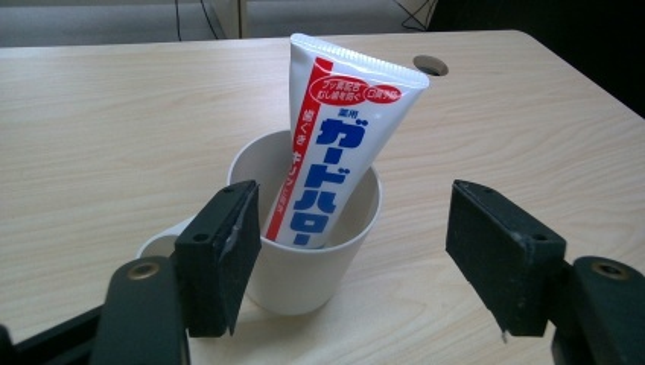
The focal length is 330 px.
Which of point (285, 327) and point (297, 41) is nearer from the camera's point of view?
point (297, 41)

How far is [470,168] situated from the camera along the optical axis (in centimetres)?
32.6

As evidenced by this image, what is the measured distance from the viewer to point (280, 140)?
19.0 cm

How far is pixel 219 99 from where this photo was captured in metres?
0.33

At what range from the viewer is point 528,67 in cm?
48.2

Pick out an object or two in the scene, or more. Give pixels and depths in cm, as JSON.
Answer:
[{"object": "white toothpaste tube", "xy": [335, 143], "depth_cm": 14.2}, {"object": "white cup", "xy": [305, 257], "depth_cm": 14.1}]

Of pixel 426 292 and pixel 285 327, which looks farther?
pixel 426 292

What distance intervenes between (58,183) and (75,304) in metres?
0.10

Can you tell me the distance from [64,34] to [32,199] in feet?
4.80

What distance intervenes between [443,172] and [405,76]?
0.20 m

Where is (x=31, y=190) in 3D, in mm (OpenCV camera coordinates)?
(-211, 7, 238)

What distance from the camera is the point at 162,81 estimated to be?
33.6 cm

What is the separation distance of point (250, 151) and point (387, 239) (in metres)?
0.14

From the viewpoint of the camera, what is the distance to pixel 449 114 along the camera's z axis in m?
0.38

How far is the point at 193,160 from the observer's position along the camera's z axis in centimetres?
27.9

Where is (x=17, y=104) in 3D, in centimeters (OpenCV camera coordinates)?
(-26.5, -6.8, 28.6)

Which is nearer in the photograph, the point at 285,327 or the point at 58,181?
the point at 285,327

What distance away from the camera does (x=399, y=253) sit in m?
0.25
